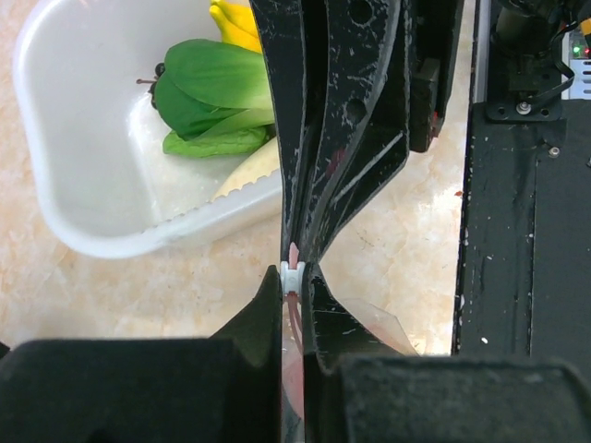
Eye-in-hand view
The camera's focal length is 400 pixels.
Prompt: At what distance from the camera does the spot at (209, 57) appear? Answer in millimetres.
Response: About 384mm.

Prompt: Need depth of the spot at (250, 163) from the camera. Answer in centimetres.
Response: It's about 39.6cm away.

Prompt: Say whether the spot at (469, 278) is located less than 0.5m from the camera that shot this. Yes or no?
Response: Yes.

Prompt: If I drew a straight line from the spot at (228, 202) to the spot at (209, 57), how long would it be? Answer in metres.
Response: Close to 0.174m.

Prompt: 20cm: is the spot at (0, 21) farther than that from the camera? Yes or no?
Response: Yes.

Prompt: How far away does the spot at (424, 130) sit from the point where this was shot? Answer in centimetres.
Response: Its depth is about 17.4cm.

